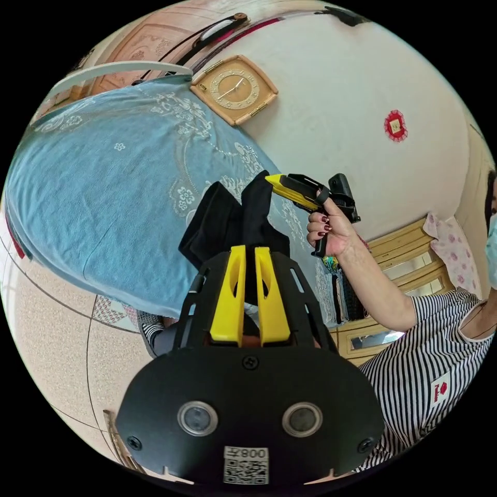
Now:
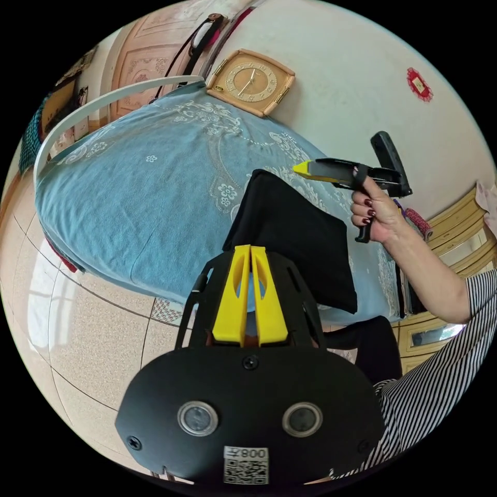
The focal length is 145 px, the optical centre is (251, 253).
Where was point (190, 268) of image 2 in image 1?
[144, 268]
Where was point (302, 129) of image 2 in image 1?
[266, 145]
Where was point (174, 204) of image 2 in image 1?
[134, 200]
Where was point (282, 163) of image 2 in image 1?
[240, 175]
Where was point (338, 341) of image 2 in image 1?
hidden
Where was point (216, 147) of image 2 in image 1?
[182, 148]
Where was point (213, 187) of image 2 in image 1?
[173, 188]
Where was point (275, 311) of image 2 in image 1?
moved
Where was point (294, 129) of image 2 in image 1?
[258, 143]
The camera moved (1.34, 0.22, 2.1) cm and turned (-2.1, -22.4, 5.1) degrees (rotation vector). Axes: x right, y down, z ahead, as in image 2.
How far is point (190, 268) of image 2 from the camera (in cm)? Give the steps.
In image 1: (144, 268)
Lens distortion: too large to triangulate
Depth ≈ 18.6 cm
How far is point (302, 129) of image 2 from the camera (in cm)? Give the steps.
In image 1: (266, 145)
Lens distortion: too large to triangulate
Depth ≈ 67.5 cm
